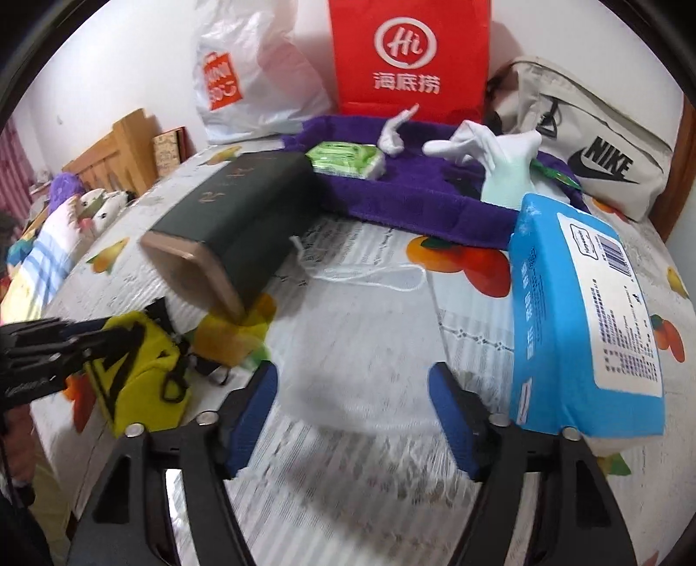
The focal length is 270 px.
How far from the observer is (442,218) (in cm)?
18.5

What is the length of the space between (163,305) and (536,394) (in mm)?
228

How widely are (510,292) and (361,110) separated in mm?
356

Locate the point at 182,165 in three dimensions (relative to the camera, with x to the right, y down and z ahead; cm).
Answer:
(-31.4, -23.9, 37.3)

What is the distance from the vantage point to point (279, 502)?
0.319 ft

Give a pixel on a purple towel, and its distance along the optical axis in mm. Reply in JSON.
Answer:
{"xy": [417, 196], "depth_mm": 181}

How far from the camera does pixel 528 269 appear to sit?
13.5cm

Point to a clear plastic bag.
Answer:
[360, 340]

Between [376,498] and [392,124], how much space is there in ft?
1.17

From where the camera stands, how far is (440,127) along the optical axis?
29.7 centimetres

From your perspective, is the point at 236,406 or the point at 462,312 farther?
the point at 462,312

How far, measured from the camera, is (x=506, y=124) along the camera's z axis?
0.962ft

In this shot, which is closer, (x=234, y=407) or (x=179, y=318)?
(x=234, y=407)

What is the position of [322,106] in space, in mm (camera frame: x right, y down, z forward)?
(-52, -311, 358)

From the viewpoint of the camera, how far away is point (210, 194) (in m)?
0.15

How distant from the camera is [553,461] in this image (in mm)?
53

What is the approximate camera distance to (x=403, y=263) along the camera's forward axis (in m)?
0.19

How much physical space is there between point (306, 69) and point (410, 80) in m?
0.16

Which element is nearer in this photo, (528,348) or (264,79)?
(528,348)
